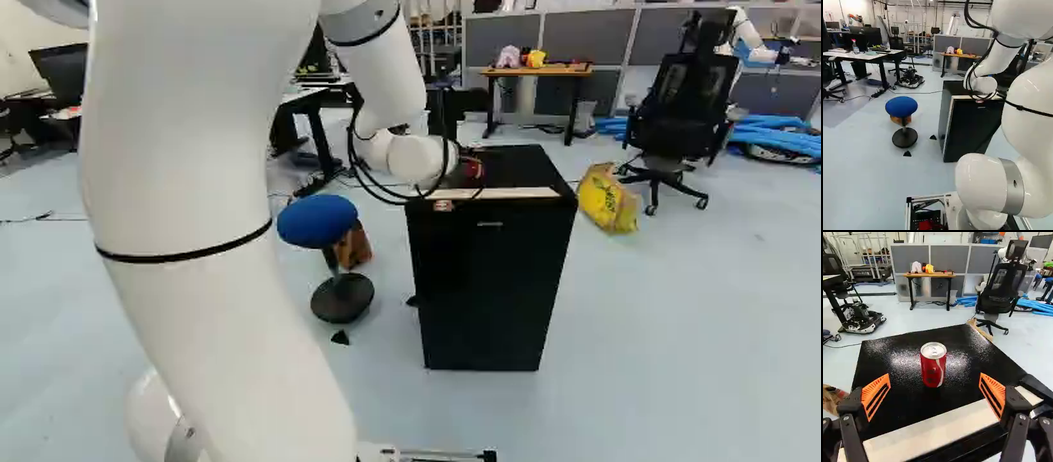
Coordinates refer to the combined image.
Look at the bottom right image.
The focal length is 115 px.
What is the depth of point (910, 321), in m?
2.24
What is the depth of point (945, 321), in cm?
225.1
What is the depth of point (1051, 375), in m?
1.30
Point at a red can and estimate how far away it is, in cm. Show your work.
Location: (933, 369)
Endpoints: (921, 364), (945, 364)
Size in the image = 945 − 921 = 24 px
Physical size ≈ 5.3 cm
Depth = focal length × physical size ÷ size in the image = 115 × 5.3 ÷ 24 = 25.4 cm
